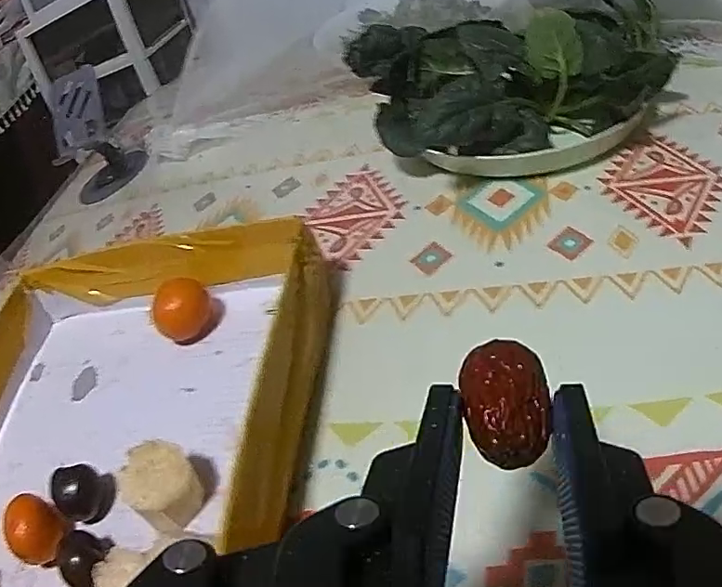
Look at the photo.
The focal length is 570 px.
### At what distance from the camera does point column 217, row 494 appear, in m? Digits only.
0.23

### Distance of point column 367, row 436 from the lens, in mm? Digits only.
229

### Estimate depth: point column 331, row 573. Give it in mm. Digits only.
70

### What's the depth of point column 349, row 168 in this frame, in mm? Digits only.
381

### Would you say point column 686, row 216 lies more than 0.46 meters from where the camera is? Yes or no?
no

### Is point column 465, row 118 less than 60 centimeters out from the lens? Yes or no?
yes

